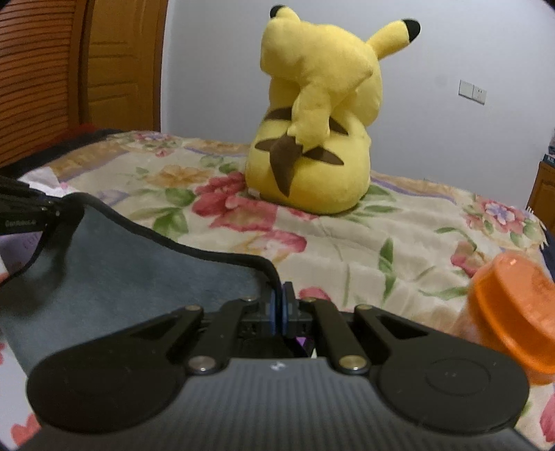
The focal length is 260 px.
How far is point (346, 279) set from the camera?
30.6 cm

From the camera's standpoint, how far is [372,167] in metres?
1.349

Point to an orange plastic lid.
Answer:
(513, 309)

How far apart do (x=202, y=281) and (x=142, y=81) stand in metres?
1.782

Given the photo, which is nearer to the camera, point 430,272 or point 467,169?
point 430,272

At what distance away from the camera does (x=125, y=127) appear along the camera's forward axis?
1373 millimetres

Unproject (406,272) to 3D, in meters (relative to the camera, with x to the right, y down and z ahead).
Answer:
(0.179, 0.064, 0.327)

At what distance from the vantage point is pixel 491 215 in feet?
1.696

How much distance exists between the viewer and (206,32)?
1.249 m

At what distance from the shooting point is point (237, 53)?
127.6cm

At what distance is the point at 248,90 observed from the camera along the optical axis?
1372mm

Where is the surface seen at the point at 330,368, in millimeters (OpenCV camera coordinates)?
(13, 35, 56)

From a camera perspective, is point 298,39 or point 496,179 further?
point 496,179

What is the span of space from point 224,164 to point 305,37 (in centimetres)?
37.9

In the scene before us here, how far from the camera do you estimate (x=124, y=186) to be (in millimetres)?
487

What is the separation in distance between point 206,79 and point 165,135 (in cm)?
89.3

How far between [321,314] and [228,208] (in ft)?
1.182

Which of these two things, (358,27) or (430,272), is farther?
(358,27)
